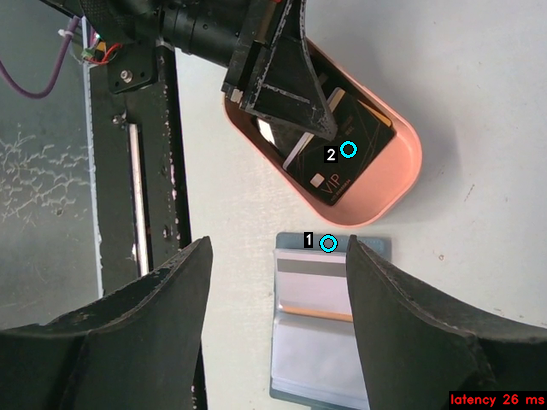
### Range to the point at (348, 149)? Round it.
33 cm.

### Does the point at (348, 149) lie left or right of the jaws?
Right.

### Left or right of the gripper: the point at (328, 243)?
Right.

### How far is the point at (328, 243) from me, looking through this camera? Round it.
34 cm.

